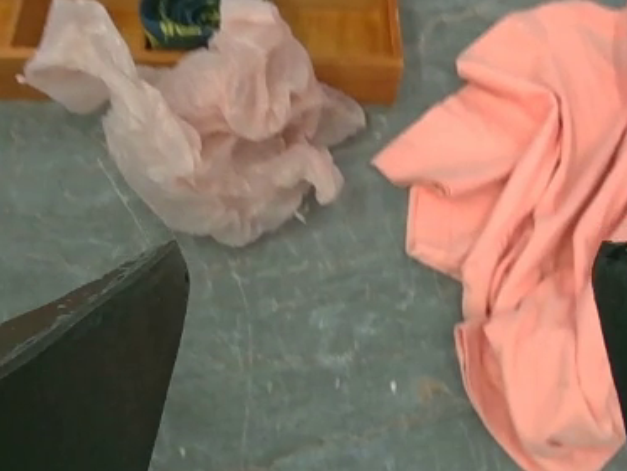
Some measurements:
farther of the surface at (179, 91) and the surface at (558, 44): the surface at (558, 44)
distance the surface at (353, 132) to the surface at (311, 197): 5 cm
camera-to-surface at (584, 143) distance: 50 cm
range to the surface at (251, 10): 40 cm
direct distance the surface at (251, 10)–the surface at (584, 143): 25 cm
estimated depth of the surface at (353, 132): 50 cm
the surface at (340, 157) depth estimate: 51 cm
range to the surface at (311, 197): 49 cm
